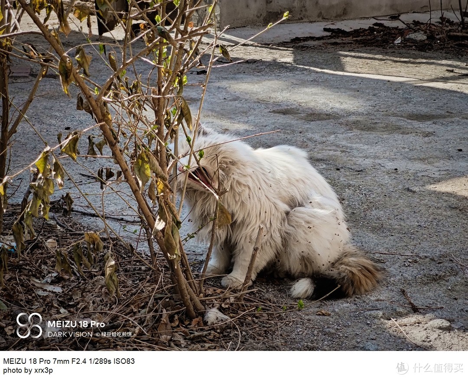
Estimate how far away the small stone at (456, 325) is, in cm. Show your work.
Edges: (451, 325), (464, 325)
Actual size ≈ 6.8 cm
Size in pixels = 464 − 451 = 13 px
Focal length ≈ 510 px
Depth = focal length × actual size / size in pixels = 510 × 6.8 / 13 = 266.8 cm
